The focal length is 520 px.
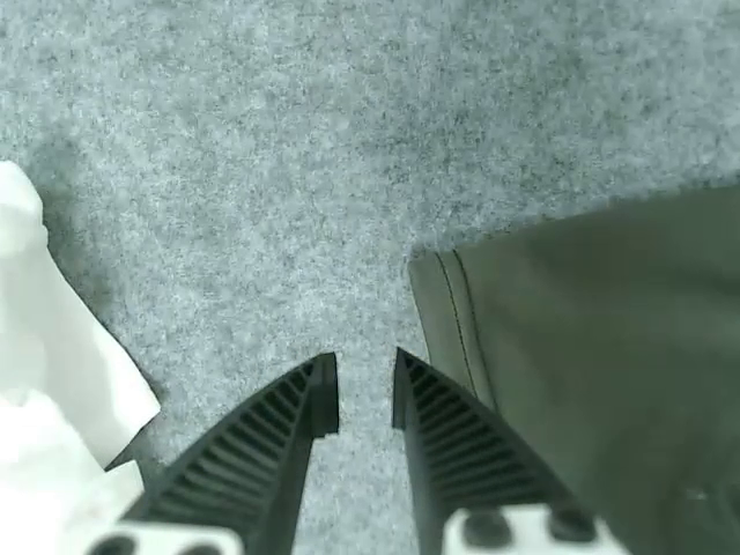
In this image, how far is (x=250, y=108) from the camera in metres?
0.21

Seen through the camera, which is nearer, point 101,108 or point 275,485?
point 275,485

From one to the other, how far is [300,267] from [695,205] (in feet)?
0.51

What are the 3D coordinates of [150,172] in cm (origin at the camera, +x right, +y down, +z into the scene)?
(-8.9, -4.3, 21.4)

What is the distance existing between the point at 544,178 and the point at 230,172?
0.12 meters

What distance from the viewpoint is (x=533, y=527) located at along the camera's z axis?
7.4 cm

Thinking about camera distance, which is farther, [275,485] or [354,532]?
[354,532]

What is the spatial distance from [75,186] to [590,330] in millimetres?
218

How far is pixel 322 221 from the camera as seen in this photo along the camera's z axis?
21.2 cm

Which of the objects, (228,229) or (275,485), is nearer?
(275,485)

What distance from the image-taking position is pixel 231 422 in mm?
102

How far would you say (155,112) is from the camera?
0.21 meters

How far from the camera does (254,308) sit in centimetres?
21.8

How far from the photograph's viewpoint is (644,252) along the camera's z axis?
0.20 m

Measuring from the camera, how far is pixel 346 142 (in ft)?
0.68

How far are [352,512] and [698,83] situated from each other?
22.1 cm

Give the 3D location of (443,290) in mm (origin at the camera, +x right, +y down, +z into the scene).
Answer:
(30, 5, 211)

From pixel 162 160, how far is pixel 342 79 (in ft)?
0.26

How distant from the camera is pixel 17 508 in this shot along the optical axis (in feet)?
0.60

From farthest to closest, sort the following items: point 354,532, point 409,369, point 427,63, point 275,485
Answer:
point 354,532, point 427,63, point 409,369, point 275,485

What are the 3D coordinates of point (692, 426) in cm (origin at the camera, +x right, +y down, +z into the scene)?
(12.8, 5.8, 20.8)

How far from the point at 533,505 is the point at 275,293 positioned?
154mm

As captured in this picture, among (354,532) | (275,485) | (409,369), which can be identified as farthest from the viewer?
(354,532)
